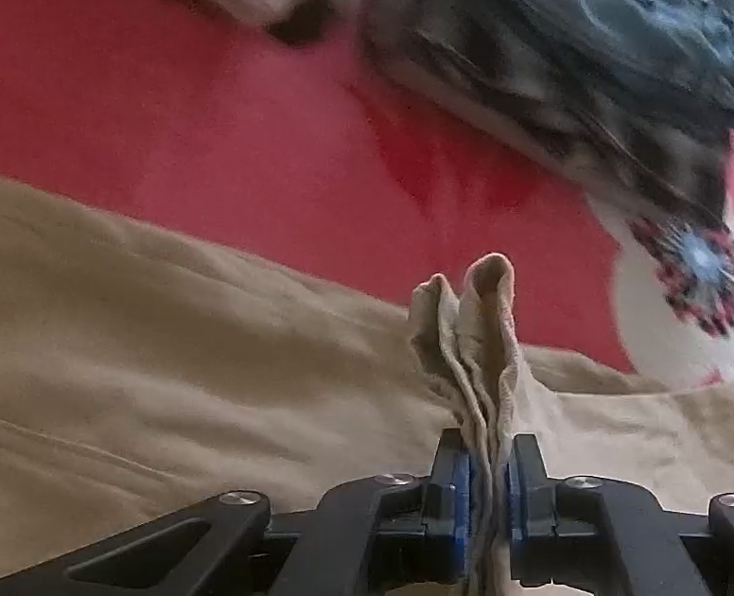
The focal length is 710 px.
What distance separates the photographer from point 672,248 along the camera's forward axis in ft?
1.430

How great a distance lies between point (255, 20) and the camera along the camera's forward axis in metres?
0.313

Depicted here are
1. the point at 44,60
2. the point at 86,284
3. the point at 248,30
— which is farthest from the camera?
the point at 248,30

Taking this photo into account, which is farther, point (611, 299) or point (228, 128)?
point (611, 299)

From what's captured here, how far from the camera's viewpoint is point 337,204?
0.313 metres

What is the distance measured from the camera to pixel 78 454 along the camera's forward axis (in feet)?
0.646

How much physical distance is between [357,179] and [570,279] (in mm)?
131

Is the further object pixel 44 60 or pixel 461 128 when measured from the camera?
pixel 461 128

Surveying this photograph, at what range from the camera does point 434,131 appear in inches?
14.40

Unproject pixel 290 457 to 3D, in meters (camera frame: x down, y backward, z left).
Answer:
(0.054, -0.238, 0.027)

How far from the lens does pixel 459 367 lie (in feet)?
0.457

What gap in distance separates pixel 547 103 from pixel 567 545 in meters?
0.296

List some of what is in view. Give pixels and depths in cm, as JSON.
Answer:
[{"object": "red floral bedspread", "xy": [157, 106], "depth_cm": 28.5}, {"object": "khaki trousers", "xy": [15, 380], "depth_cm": 19.1}]

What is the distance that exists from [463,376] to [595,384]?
0.660 ft

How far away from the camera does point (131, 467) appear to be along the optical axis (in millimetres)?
204

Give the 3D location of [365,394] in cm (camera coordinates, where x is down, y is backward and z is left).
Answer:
(3.6, -26.7, 0.1)

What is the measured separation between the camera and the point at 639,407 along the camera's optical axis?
1.037 ft

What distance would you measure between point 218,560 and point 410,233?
25.7cm
